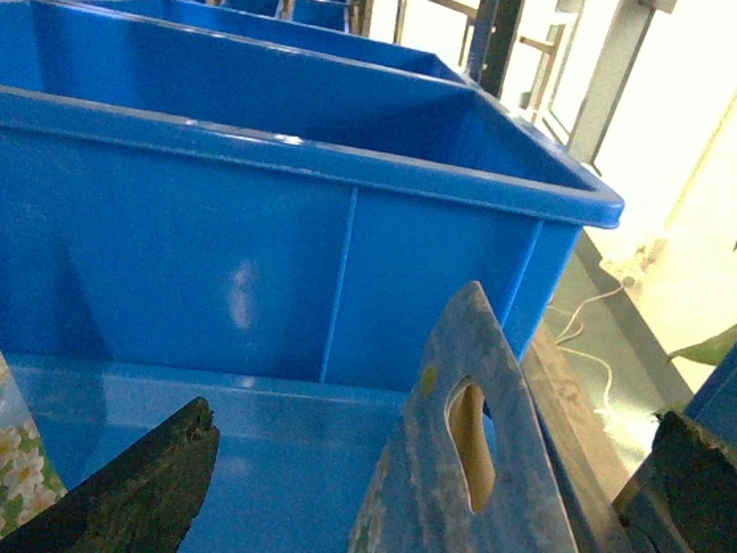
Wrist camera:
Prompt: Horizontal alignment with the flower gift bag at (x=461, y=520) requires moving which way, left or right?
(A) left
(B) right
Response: (B) right

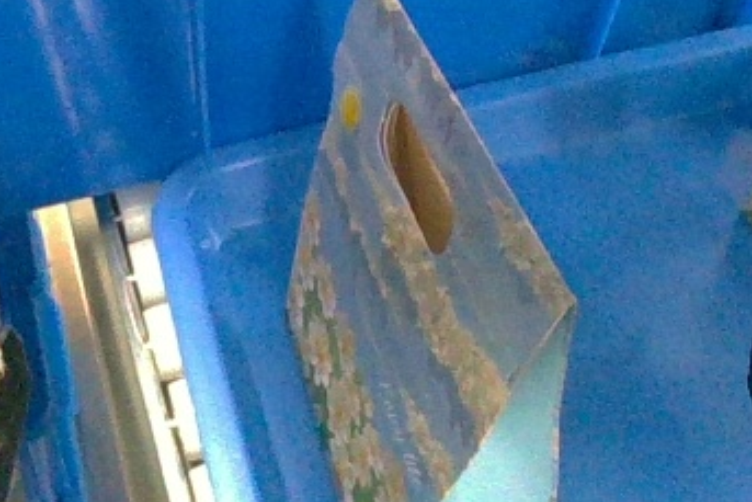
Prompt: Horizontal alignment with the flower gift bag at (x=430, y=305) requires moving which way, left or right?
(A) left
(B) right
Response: (B) right

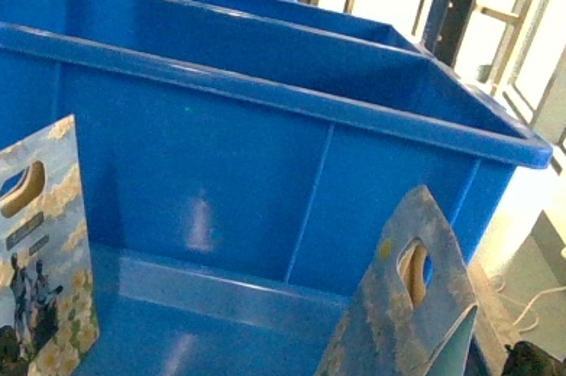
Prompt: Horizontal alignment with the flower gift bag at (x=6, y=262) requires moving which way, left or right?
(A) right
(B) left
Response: (B) left

